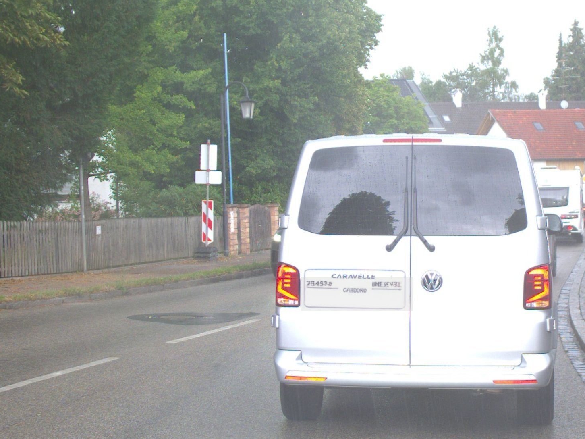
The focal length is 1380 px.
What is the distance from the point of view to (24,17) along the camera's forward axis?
2380cm

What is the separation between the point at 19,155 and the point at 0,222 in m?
1.23

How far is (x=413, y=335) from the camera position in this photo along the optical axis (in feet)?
27.9

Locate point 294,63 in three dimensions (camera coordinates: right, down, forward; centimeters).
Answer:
(7, -474, 4215)

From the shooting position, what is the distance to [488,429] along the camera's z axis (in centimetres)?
838

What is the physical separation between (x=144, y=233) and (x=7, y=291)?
8479 millimetres

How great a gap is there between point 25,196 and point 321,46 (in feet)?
63.4

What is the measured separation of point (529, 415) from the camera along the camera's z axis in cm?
836

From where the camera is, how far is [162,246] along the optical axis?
31058mm

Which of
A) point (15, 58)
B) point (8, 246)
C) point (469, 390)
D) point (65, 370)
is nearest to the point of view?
point (469, 390)

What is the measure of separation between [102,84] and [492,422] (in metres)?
17.2

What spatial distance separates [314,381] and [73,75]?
17035mm

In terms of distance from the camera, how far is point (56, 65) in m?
24.5

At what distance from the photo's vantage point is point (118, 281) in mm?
24216

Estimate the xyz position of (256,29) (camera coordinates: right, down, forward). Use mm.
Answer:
(-1113, -5828, 42644)

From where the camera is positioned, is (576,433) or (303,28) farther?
(303,28)

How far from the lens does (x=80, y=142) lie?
25.9 m

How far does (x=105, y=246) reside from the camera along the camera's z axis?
27.8m

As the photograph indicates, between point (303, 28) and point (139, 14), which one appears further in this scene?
point (303, 28)

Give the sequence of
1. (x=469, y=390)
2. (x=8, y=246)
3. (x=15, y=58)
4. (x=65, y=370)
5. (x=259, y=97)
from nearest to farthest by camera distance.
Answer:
(x=469, y=390) → (x=65, y=370) → (x=15, y=58) → (x=8, y=246) → (x=259, y=97)

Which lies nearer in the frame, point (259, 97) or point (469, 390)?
point (469, 390)

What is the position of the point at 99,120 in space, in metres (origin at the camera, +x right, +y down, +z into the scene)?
(-3.57, -1.83, 25.64)

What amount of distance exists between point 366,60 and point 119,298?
96.1 feet
